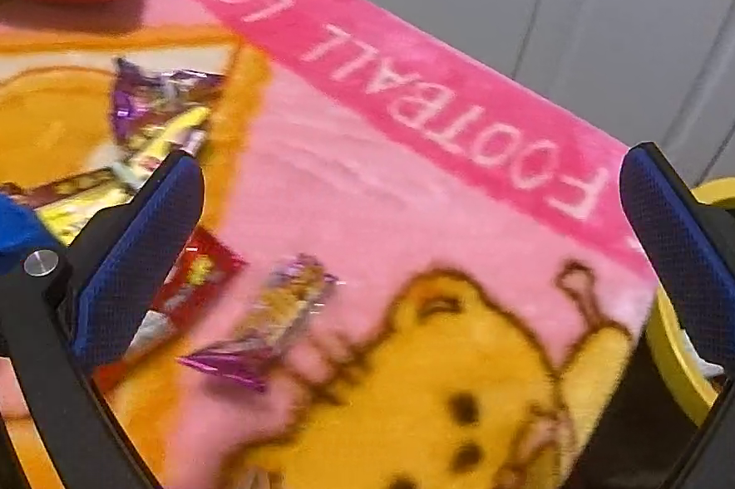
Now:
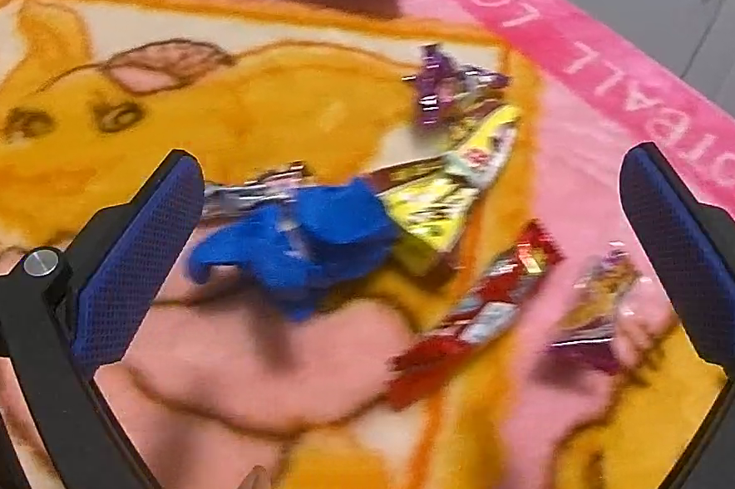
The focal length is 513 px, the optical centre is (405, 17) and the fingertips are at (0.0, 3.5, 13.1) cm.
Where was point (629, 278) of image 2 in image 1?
[322, 283]
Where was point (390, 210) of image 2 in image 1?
[48, 221]
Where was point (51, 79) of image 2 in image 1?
out of view
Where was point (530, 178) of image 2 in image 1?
[228, 178]
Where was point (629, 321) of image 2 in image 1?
[323, 332]
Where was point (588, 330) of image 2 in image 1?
[236, 344]
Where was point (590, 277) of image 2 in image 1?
[269, 284]
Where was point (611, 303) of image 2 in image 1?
[297, 312]
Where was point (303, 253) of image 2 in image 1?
out of view
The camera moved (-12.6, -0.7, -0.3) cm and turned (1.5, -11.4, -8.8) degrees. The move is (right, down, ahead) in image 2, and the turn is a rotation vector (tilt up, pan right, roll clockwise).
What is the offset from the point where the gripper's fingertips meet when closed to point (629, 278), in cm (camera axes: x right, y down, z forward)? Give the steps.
Match in image 1: (322, 283)
Lens distortion: too large to triangulate
Depth ≈ 21.2 cm
Right of the camera ≈ 11.1 cm
Down from the camera ≈ 12.9 cm
From the fingertips = (right, down, depth) - fingertips = (11.1, 12.9, 21.2) - (0.0, 3.5, 13.1) = (11.1, 9.4, 8.1) cm
Is that point where the fingertips would close? no
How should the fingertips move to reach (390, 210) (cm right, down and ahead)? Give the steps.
Match in image 1: (48, 221)
Lens distortion: too large to triangulate
Depth ≈ 19.4 cm
Right of the camera ≈ -0.6 cm
Down from the camera ≈ 7.7 cm
From the fingertips = (right, down, depth) - fingertips = (-0.6, 7.7, 19.4) - (0.0, 3.5, 13.1) = (-0.6, 4.2, 6.3) cm
Is that point where the fingertips would close? no
